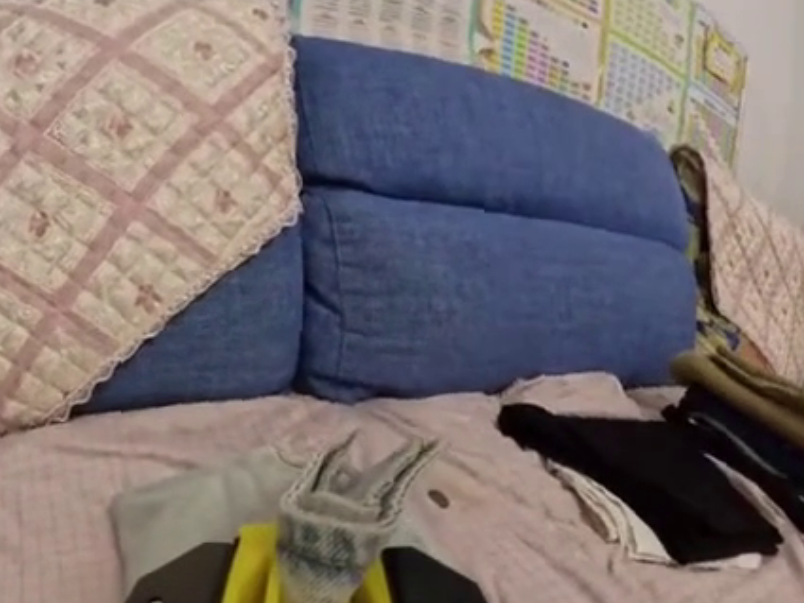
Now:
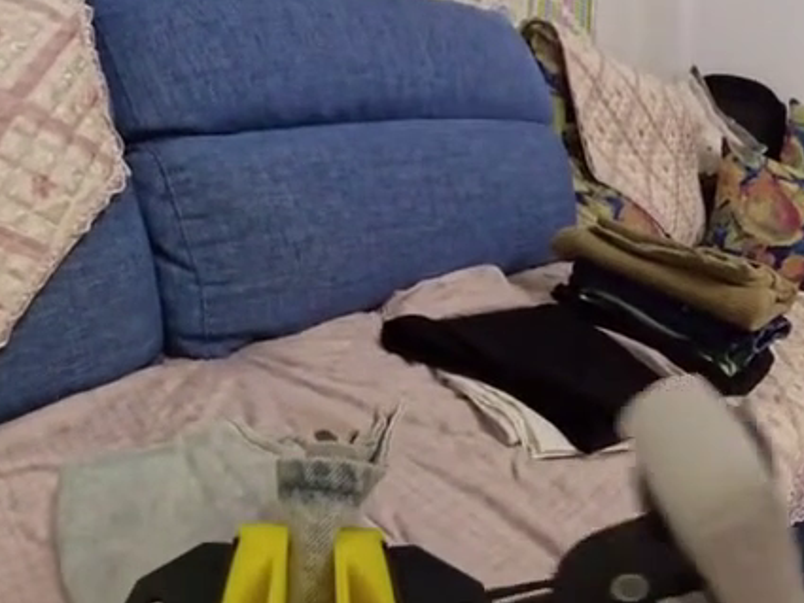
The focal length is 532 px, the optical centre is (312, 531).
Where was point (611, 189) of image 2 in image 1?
[732, 324]
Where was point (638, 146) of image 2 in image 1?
[762, 286]
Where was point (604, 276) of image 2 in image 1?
[714, 404]
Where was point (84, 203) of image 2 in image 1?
[257, 227]
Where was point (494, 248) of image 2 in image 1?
[616, 358]
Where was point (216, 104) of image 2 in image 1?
[390, 168]
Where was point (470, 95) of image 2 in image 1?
[617, 209]
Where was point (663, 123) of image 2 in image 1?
[788, 267]
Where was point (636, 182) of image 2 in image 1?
[755, 321]
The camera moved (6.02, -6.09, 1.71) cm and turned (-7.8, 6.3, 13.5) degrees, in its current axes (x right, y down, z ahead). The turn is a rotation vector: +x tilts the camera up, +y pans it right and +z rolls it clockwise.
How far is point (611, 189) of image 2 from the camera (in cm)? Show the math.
Match in image 1: (732, 324)
Lens distortion: too large to triangulate
Depth ≈ 160.9 cm
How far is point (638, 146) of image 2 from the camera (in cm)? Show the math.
Match in image 1: (762, 286)
Lens distortion: too large to triangulate
Depth ≈ 161.0 cm
